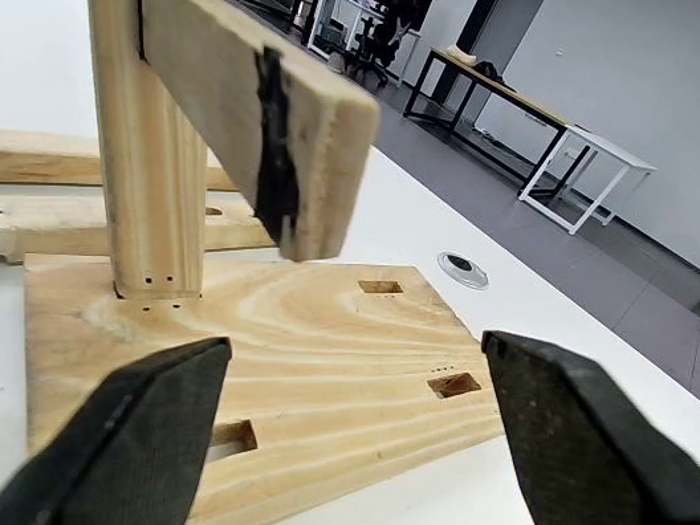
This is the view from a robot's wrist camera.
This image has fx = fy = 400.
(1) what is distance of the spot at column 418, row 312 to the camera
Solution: 26.4 cm from the camera.
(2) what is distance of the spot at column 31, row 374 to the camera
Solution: 15.0 cm from the camera.
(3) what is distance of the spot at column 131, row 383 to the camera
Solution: 6.6 cm from the camera.
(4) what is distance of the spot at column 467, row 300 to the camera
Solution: 35.8 cm from the camera.
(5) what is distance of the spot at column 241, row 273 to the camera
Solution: 23.2 cm from the camera.
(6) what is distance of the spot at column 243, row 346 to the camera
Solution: 18.9 cm from the camera.
